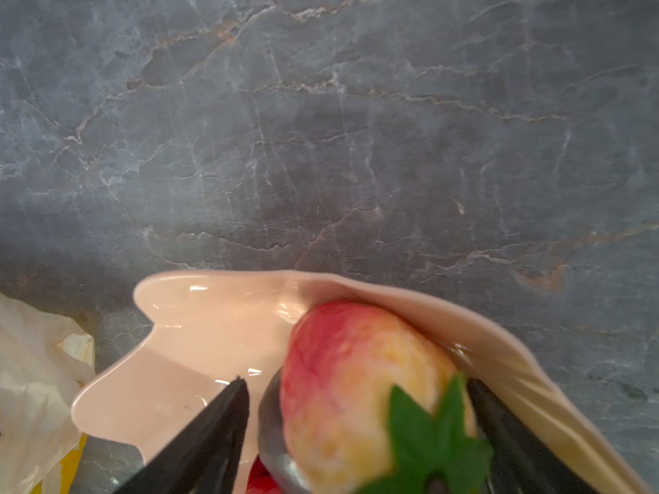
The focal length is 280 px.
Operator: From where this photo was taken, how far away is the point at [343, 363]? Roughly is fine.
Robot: 83 mm
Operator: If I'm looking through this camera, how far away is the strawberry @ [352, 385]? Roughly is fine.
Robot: 78 mm
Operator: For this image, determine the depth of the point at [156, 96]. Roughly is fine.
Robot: 158 mm
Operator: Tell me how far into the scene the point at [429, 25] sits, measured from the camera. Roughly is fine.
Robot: 104 mm
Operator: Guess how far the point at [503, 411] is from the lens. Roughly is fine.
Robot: 74 mm
